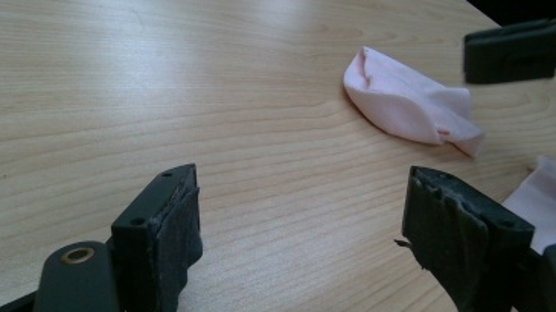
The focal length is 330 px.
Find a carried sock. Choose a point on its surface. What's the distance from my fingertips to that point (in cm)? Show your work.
Where the fingertips would meet: at (299, 201), depth ≈ 11.2 cm
Carried sock: at (405, 99), depth ≈ 20.4 cm
Forward = object depth - fingertip depth = 20.4 - 11.2 = 9.2 cm
Right of the fingertips ≈ 7.5 cm
Down from the fingertips ≈ -5.8 cm
Straight-line distance = sqrt(forward^2 + right^2 + down^2) = sqrt(9.2^2 + 7.5^2 + (-5.8)^2) = 13.2 cm
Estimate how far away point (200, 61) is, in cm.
18.4
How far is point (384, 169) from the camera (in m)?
0.181
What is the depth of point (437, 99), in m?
0.230
